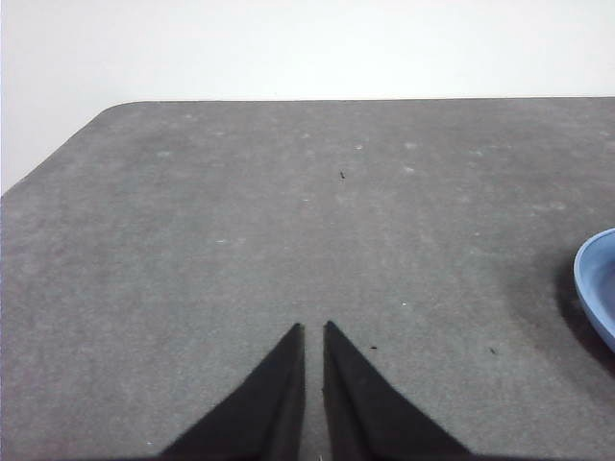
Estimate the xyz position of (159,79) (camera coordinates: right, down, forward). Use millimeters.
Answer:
(-240, -236, 681)

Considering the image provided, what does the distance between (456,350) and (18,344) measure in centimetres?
27.3

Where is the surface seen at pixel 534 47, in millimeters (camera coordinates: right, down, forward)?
(341, -285, 679)

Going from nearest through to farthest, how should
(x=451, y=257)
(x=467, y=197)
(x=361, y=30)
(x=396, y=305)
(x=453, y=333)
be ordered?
(x=453, y=333) → (x=396, y=305) → (x=451, y=257) → (x=467, y=197) → (x=361, y=30)

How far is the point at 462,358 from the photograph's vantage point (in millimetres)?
264

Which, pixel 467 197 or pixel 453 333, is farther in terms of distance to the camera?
pixel 467 197

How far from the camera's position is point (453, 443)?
0.228 feet

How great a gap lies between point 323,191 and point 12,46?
551 mm

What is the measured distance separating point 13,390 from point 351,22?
61.0cm

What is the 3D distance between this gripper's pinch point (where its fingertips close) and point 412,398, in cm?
14.4

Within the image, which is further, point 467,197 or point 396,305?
point 467,197

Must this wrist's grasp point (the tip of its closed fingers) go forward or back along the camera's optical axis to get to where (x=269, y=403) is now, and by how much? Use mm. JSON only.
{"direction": "back", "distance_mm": 43}

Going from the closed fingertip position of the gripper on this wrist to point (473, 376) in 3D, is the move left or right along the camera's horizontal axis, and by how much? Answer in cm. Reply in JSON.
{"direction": "right", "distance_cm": 9.1}

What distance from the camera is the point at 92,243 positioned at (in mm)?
366

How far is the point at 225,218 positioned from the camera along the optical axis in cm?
40.1

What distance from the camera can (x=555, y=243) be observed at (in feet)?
1.203

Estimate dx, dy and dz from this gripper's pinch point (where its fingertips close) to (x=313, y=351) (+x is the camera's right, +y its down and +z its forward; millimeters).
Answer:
(-2, 45, 145)

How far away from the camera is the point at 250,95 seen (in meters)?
0.700

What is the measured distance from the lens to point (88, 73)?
67.3cm

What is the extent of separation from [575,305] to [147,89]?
649mm

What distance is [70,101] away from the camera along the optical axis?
2.276 ft

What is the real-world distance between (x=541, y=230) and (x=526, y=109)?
35.3 cm

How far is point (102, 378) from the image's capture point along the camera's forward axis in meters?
0.252

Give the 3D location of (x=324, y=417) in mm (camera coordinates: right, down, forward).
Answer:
(5, 98, 231)

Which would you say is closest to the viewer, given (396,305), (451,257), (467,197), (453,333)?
(453,333)

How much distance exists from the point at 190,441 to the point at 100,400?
0.204 metres

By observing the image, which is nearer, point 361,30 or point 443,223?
point 443,223
